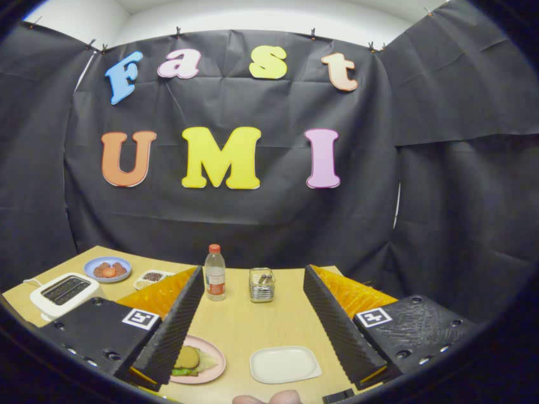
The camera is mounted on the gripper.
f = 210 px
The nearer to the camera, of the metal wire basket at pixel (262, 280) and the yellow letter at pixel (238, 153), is the metal wire basket.
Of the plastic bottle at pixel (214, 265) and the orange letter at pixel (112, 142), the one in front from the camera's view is the plastic bottle.
